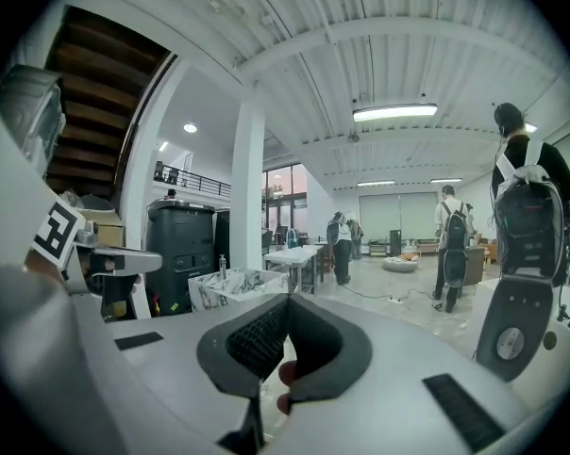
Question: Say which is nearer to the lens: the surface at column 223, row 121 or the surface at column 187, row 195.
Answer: The surface at column 223, row 121.

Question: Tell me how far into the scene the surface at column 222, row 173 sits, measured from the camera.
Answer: ~738 cm.

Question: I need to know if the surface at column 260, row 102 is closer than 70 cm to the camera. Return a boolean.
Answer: False

